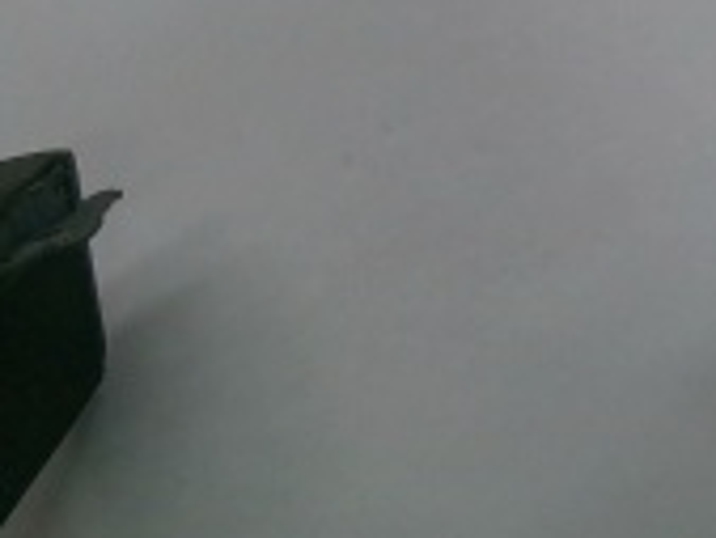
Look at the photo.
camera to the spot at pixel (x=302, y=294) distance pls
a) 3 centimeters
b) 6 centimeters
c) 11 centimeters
c) 11 centimeters

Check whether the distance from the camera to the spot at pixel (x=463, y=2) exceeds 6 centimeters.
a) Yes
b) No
a) Yes

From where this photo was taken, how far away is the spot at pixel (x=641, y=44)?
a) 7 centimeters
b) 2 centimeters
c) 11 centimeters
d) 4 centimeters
c) 11 centimeters

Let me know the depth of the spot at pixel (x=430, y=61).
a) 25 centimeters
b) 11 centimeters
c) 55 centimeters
b) 11 centimeters

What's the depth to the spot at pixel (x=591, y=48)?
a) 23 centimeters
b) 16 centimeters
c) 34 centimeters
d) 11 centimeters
d) 11 centimeters

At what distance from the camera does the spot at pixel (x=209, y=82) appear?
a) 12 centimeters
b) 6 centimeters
a) 12 centimeters

